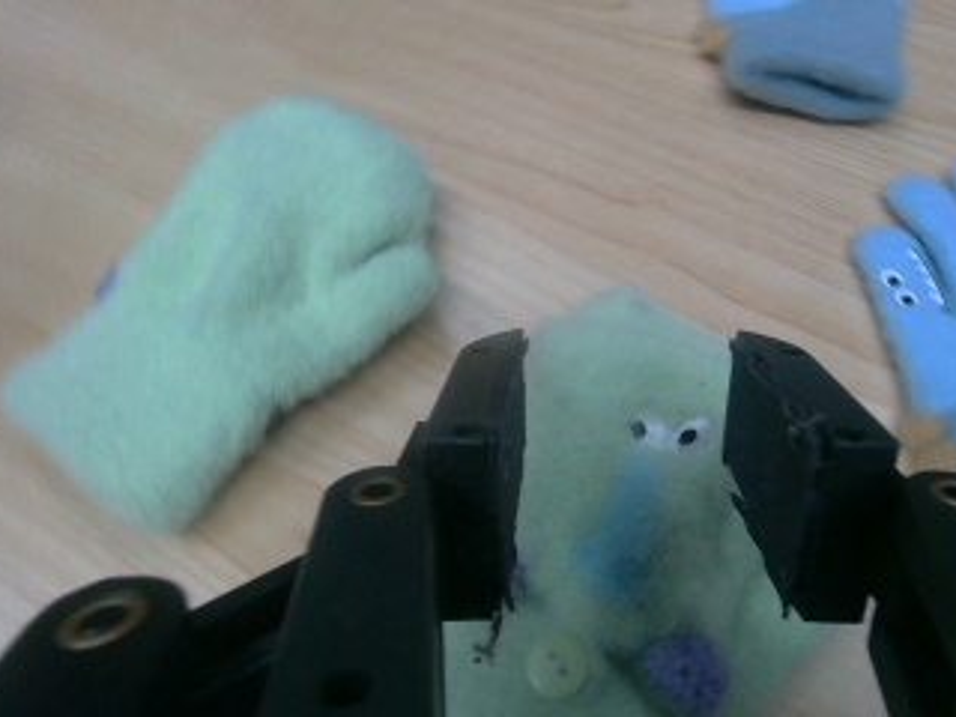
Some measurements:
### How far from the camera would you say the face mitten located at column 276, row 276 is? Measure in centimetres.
Depth: 15.6 cm.

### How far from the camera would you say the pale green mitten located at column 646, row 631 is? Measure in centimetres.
Depth: 10.1 cm.

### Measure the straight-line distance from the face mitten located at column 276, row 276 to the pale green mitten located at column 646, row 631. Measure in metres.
Just about 0.117 m.

